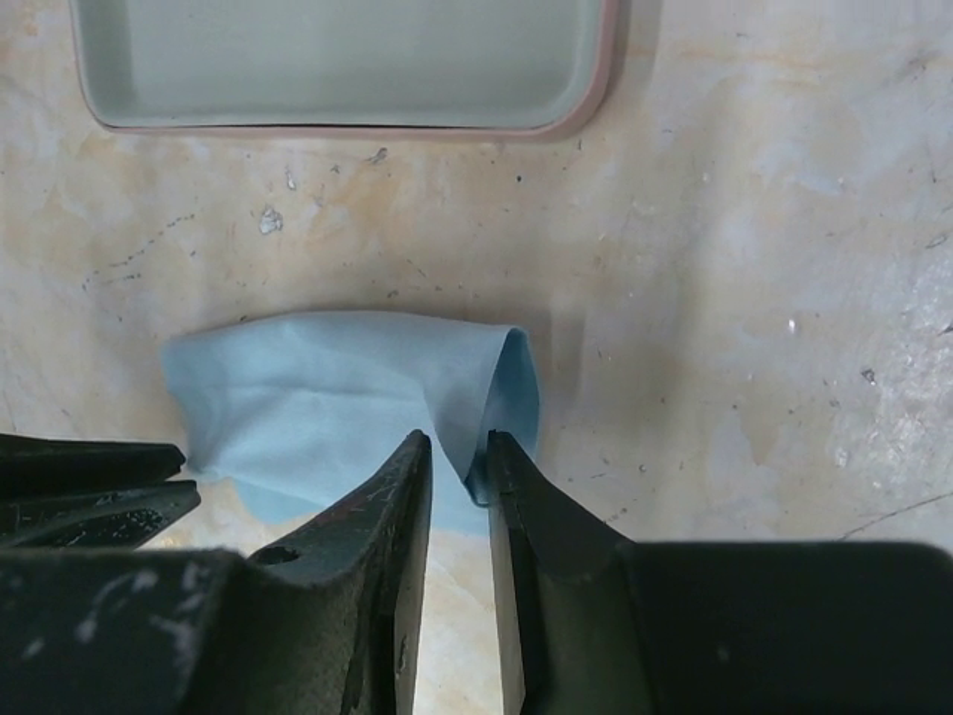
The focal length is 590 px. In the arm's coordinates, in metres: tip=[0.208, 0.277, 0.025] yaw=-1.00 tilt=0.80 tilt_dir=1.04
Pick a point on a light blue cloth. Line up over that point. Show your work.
Light blue cloth: at (300, 402)
Where the gripper would land: (466, 438)
Offset right in the picture ≈ -0.062 m
Offset up in the picture ≈ 0.000 m
Picture right, in the arm's axes = (cos(yaw), sin(yaw)) = (cos(-1.00), sin(-1.00)) = (0.540, -0.841)
Picture up, in the arm's axes = (-sin(yaw), cos(yaw)) = (0.841, 0.540)
Move = offset right × picture right + offset up × picture up = -0.062 × (0.540, -0.841) + 0.000 × (0.841, 0.540) = (-0.033, 0.052) m
New position = tip + move = (0.208, 0.277) + (-0.033, 0.052) = (0.175, 0.329) m
Distance to move = √((-0.033)² + 0.052²) = 0.062 m
Already lined up (within 0.02 m)? 0.062 ≥ 0.02, so no
